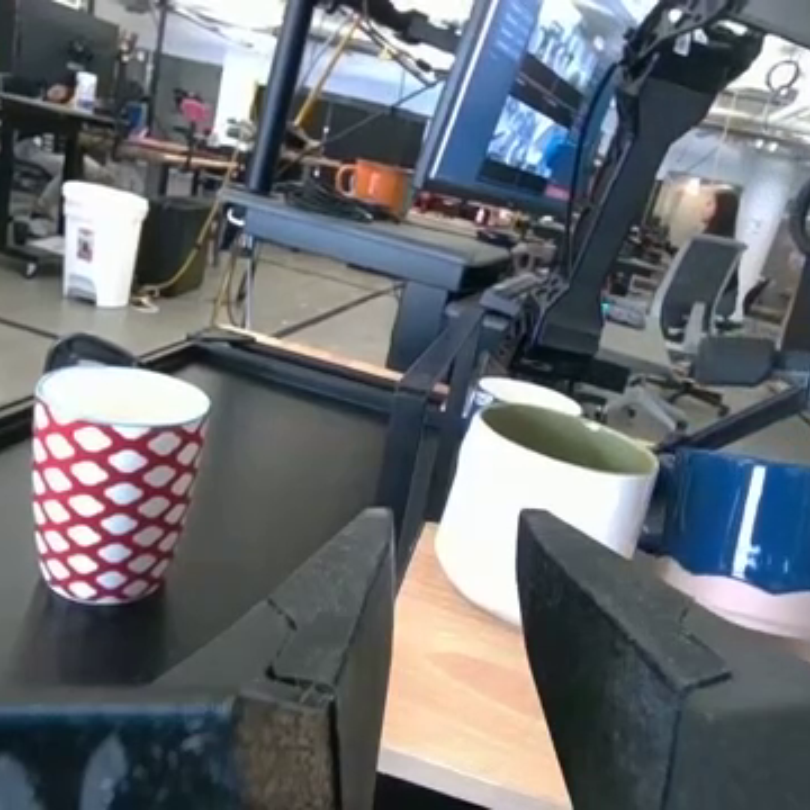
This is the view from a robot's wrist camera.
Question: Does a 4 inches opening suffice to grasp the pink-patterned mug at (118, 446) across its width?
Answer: Yep

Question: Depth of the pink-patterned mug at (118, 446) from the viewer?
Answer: 34.4 centimetres

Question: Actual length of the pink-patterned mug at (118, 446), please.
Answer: 12.4 centimetres

